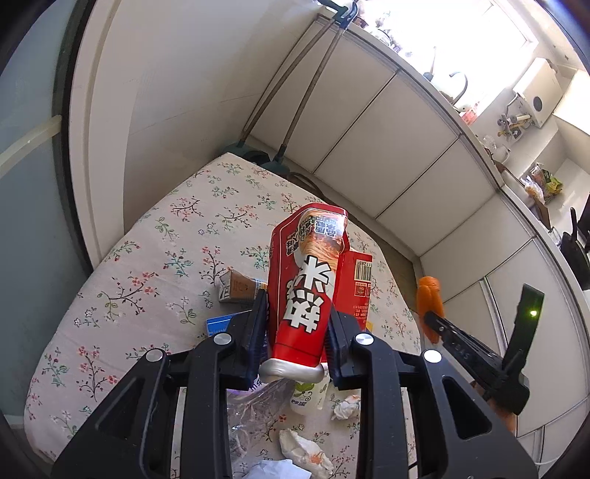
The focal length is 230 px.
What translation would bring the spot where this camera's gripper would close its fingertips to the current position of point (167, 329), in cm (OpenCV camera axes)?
(-14.3, 6.6, 8.4)

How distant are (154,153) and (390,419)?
55.8 cm

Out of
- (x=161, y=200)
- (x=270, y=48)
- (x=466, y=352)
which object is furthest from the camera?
(x=270, y=48)

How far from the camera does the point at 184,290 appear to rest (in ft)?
0.829

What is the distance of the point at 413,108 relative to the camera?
0.742 metres

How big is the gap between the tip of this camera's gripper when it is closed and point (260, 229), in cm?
26.6

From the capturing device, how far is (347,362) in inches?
2.71

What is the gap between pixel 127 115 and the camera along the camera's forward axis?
0.145m

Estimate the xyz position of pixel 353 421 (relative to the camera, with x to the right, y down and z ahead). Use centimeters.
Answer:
(8.8, 27.1, 25.2)

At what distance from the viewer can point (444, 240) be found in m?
1.101

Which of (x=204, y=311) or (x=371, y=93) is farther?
(x=371, y=93)

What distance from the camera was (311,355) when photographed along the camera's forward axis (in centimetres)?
8.0

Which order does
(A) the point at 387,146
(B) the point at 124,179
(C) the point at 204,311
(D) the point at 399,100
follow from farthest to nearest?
(A) the point at 387,146 → (D) the point at 399,100 → (B) the point at 124,179 → (C) the point at 204,311

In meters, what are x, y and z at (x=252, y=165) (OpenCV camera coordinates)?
(-0.096, -0.172, 0.493)

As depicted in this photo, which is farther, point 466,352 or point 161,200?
point 161,200

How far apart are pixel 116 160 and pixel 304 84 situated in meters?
0.860

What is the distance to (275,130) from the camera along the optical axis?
3.090ft

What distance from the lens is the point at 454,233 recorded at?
1.047 m

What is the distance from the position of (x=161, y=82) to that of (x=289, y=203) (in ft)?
1.161

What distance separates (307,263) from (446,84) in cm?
150.2

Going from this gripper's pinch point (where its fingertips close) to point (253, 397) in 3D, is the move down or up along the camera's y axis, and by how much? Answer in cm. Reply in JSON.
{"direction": "down", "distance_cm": 13.2}

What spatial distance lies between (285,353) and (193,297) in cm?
21.7

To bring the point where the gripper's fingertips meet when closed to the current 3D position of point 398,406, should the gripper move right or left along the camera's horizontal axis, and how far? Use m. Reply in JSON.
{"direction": "right", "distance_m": 0.027}

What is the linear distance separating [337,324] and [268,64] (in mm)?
854

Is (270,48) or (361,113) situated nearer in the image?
(270,48)

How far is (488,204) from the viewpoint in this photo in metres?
0.873

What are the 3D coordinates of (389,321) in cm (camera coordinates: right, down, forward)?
(20.3, 17.3, 43.4)
